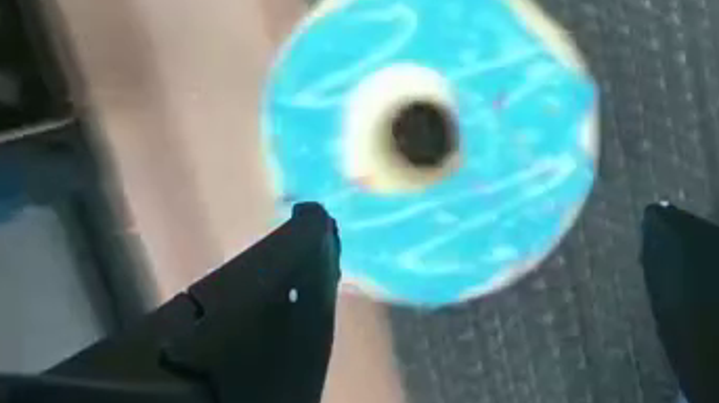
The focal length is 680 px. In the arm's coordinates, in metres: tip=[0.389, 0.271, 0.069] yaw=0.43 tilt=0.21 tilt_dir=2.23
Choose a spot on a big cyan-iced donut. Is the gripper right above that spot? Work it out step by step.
Big cyan-iced donut: at (426, 131)
Going straight down, the gripper lands at: (487, 173)
Gap right in the picture: about -0.013 m
Gap up in the picture: about 0.009 m
Picture right, in the arm's axes = (cos(yaw), sin(yaw)) = (cos(0.43), sin(0.43)) = (0.909, 0.417)
Picture up, in the arm's axes = (-sin(yaw), cos(yaw)) = (-0.417, 0.909)
Move = gap right * picture right + gap up * picture up = -0.013 * (0.909, 0.417) + 0.009 * (-0.417, 0.909) = (-0.016, 0.003) m
New position = tip + move = (0.389, 0.271) + (-0.016, 0.003) = (0.373, 0.274) m
Length of the move = sqrt((-0.016)^2 + 0.003^2) = 0.016 m
Lined up (within 0.02 m)? 0.016 < 0.02, so yes
